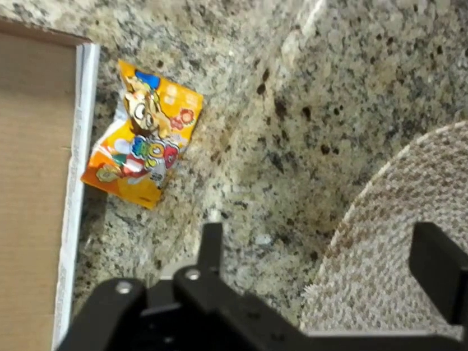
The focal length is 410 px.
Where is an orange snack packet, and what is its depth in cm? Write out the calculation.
Pixel: (144, 137)
Edge pixels: (118, 196), (163, 78)
Size in pixels = √((163 - 118)² + (196 - 78)²) = 126 px
Actual size ≈ 10.8 cm
Distance from the camera = focal length · actual size / size in pixels = 410 · 10.8 / 126 = 35.1 cm
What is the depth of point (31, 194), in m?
0.336
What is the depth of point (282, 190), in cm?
31.6
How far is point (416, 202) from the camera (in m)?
0.393
